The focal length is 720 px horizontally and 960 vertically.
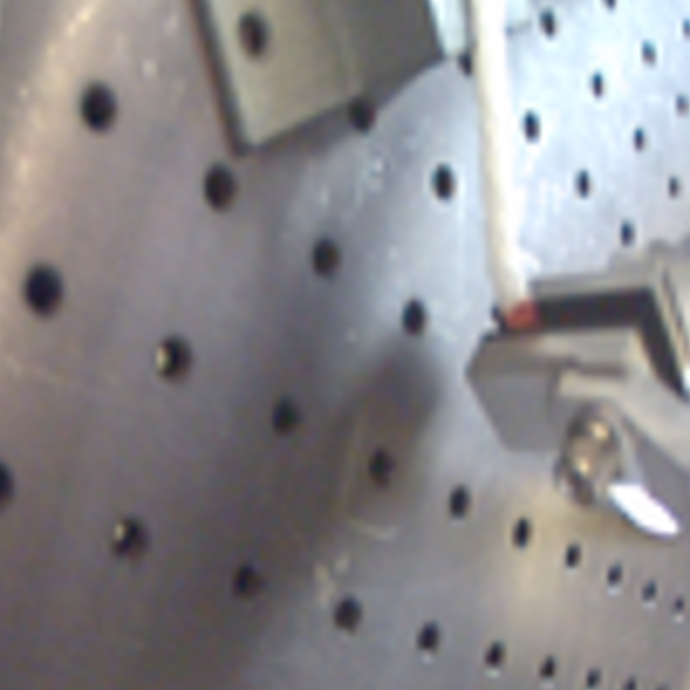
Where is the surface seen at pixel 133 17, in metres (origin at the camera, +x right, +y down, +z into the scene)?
(-0.036, -0.042, 0.113)

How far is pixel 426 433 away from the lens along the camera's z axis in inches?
6.08

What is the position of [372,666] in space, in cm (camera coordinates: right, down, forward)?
(0.6, 5.1, 14.6)

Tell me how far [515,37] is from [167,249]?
101 millimetres

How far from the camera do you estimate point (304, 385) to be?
0.444 feet

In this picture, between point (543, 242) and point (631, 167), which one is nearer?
point (543, 242)

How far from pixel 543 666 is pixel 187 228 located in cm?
13.6

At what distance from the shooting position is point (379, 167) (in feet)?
0.48

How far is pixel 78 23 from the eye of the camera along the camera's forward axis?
0.11 metres

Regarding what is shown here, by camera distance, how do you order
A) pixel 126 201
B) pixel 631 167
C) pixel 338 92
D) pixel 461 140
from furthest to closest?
pixel 631 167, pixel 461 140, pixel 338 92, pixel 126 201

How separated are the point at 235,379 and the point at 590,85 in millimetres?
131

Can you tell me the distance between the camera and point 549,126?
17.9 cm

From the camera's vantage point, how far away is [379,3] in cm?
12.6

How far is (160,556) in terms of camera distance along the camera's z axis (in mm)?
118

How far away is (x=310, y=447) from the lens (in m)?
0.14

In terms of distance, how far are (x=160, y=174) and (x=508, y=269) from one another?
0.208 ft

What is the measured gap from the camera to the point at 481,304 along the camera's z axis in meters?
0.16

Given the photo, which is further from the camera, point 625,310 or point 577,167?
point 577,167

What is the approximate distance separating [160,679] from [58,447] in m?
0.04

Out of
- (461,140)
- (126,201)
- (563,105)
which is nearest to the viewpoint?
(126,201)

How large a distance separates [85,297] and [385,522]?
0.07 meters

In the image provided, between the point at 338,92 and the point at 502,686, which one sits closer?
the point at 338,92

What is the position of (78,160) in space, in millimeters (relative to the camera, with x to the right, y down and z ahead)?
(-43, -22, 109)
